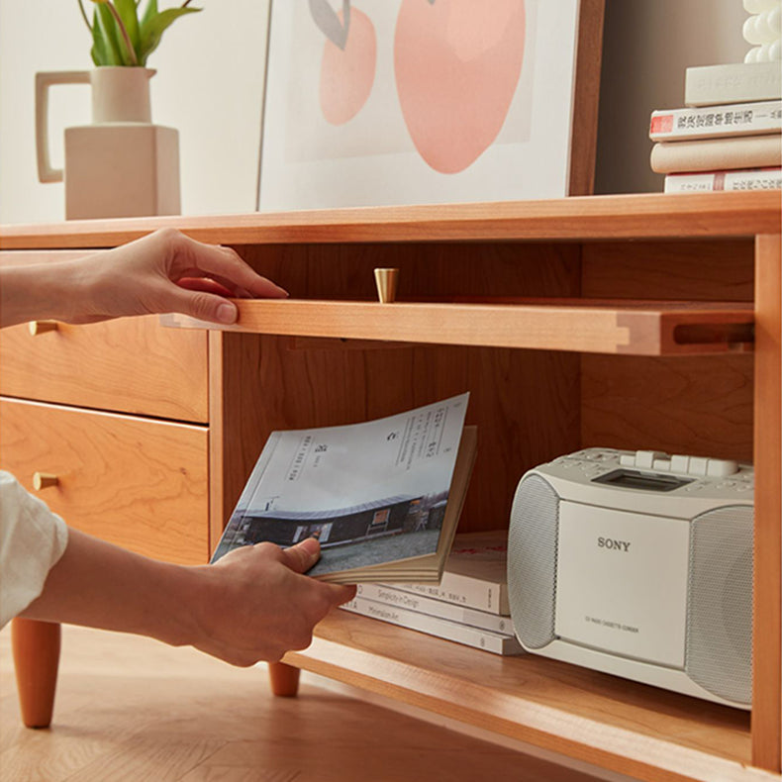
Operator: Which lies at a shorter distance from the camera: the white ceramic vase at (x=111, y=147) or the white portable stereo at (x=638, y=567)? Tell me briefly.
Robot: The white portable stereo, it seems.
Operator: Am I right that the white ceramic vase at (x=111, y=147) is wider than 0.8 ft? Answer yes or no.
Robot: no
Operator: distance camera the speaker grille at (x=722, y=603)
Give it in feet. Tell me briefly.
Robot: I'd estimate 4.0 ft.
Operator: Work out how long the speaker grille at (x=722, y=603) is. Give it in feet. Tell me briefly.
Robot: About 0.4 ft, I think.
